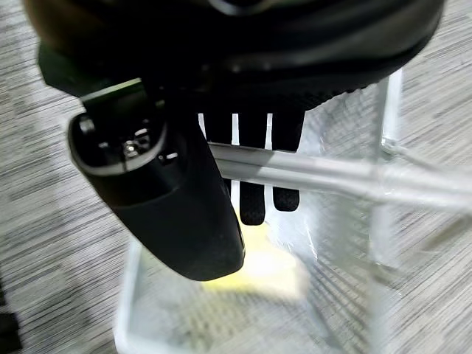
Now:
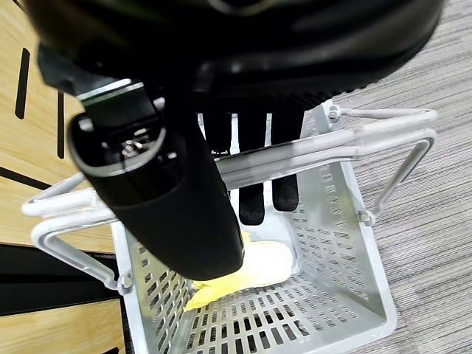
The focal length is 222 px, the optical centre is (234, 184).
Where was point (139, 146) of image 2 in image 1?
moved
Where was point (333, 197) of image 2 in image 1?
hidden
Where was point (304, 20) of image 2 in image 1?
on the gripper
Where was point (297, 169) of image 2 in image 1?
moved
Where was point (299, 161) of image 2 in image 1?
moved
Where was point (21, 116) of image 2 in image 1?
out of view
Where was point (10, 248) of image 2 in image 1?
out of view
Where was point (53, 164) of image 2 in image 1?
out of view
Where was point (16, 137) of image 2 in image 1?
out of view
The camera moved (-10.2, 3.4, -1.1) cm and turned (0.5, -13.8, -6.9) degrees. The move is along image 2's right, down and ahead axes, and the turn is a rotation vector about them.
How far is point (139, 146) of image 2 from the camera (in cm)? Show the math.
In image 1: it moved, so can't triangulate
Depth: about 5.6 cm
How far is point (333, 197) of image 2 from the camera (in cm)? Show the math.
In image 1: hidden, so can't triangulate
Depth: about 28.9 cm
